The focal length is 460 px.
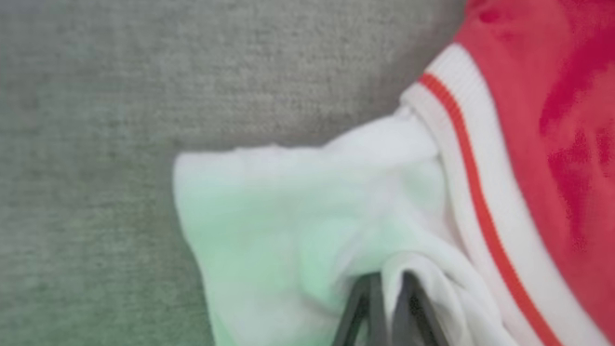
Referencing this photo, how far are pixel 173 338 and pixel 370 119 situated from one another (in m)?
0.061

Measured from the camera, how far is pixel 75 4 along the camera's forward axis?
0.329 feet

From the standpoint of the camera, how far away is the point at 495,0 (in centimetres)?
9.8

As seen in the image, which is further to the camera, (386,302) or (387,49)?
(387,49)

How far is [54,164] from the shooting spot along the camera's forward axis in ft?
0.314

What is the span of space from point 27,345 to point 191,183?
0.043 meters

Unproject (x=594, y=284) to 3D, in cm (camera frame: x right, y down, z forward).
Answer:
(6.2, 2.4, 8.9)

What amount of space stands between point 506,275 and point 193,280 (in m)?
0.065

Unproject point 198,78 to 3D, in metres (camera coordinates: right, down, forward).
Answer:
(-0.021, -0.019, 0.100)

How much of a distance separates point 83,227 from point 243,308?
0.034 metres

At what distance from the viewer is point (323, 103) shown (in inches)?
3.99

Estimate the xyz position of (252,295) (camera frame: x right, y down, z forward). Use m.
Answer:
(-0.011, 0.024, 0.091)

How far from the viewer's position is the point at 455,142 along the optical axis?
9.4 cm

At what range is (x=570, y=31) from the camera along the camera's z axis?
103 mm

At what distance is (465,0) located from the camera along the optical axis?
107 millimetres

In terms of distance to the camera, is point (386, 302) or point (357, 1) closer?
point (386, 302)

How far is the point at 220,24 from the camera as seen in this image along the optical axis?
4.01 inches

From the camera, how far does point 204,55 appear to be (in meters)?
0.101

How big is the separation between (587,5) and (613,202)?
0.049 metres
